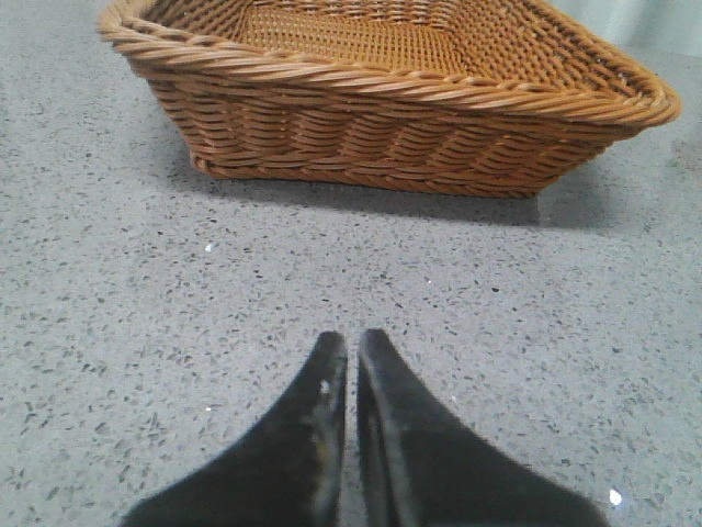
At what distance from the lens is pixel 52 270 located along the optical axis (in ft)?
0.609

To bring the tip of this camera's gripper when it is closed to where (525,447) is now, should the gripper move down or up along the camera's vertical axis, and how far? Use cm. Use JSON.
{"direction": "down", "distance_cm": 2.6}

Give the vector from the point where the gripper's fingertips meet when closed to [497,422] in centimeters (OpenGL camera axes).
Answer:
(4.4, -2.1, -4.7)

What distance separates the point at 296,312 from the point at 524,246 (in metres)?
0.113

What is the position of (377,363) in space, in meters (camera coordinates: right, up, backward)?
(0.005, -0.022, -0.096)

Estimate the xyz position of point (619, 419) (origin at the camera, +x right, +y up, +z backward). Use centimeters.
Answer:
(8.3, -5.6, -17.0)

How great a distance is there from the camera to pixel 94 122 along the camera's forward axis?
274 millimetres

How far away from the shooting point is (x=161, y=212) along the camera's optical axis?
8.73 inches

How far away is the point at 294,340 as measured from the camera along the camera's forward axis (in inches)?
6.95

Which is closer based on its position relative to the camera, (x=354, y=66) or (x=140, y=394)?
(x=140, y=394)

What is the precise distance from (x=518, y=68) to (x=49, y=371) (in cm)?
30.3

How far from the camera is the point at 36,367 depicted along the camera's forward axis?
15.5 centimetres

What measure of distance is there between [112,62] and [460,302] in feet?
0.877

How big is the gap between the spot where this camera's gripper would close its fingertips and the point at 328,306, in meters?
0.076

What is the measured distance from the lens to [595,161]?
32.8 cm

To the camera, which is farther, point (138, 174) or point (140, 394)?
point (138, 174)

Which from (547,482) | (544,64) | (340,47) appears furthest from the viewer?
(340,47)

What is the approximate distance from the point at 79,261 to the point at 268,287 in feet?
0.216

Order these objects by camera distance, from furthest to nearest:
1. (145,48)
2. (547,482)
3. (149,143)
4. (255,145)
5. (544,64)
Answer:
(544,64) → (149,143) → (255,145) → (145,48) → (547,482)

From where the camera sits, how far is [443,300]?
0.668 feet

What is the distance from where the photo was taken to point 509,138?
0.225 metres

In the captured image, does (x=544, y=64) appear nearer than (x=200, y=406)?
No

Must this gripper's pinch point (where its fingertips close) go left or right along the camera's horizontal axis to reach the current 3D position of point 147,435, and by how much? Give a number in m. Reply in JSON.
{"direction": "left", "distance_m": 0.053}

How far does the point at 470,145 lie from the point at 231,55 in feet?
0.340

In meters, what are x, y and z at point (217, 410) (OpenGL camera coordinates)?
(-0.037, -0.047, -0.152)

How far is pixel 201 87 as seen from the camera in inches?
7.81

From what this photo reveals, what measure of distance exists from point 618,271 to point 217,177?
18.2 centimetres
